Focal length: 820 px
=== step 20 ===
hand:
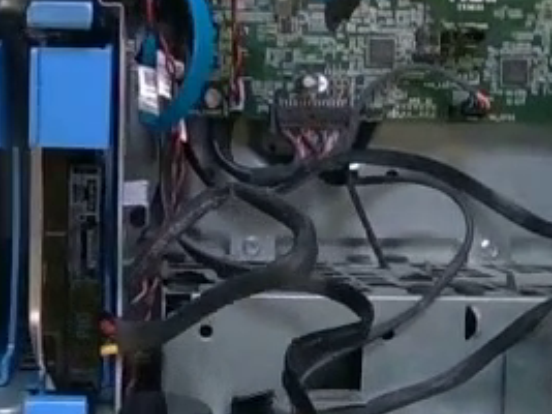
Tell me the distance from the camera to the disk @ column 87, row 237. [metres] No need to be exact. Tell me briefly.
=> About 0.22 metres from the camera.
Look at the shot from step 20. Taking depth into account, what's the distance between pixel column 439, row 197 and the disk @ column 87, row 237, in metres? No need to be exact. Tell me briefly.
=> It's about 0.21 metres.
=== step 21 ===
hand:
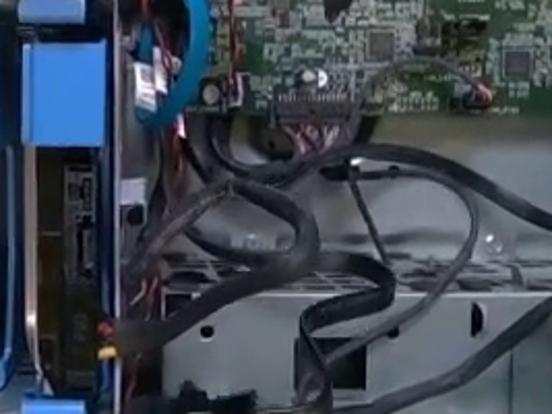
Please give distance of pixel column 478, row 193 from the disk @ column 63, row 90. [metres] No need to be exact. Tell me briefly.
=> 0.23 metres
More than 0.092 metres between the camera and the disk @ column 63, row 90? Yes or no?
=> yes
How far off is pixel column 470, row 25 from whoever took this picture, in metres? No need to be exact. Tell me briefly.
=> It's about 0.36 metres away.
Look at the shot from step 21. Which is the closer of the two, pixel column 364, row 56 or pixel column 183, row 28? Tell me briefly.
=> That's pixel column 183, row 28.
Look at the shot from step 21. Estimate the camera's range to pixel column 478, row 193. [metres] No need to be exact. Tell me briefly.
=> Around 0.38 metres.
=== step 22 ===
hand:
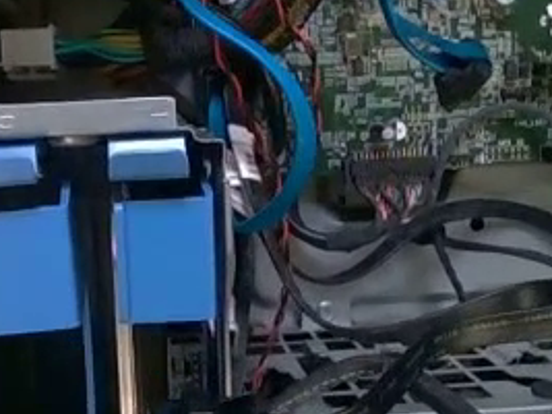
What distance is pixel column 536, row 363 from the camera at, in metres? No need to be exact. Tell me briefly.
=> Looks like 0.30 metres.
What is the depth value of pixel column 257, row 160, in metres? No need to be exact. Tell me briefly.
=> Maybe 0.25 metres.
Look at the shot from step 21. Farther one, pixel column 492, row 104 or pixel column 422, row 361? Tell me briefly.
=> Farther: pixel column 492, row 104
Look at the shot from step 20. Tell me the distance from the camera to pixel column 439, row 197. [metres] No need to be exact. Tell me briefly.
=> It's about 0.38 metres away.
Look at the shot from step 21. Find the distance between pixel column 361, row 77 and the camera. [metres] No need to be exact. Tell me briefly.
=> Its depth is about 0.36 metres.
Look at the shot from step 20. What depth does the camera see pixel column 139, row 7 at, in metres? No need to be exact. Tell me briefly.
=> 0.29 metres from the camera.
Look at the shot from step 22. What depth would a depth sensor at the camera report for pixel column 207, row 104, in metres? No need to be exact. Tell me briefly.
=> 0.25 metres from the camera.
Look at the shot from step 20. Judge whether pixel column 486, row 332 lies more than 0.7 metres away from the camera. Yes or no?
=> no
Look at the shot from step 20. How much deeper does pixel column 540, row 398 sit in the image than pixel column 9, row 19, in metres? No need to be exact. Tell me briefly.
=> It's 0.06 metres deeper.
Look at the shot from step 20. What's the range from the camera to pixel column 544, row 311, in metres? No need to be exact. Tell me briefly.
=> It's 0.27 metres away.
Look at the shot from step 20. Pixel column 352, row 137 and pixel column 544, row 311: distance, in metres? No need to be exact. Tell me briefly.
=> Straight line: 0.13 metres.
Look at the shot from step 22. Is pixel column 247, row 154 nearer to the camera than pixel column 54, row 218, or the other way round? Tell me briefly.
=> I'd say pixel column 54, row 218.
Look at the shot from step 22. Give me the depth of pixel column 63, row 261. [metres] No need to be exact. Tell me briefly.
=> About 0.17 metres from the camera.
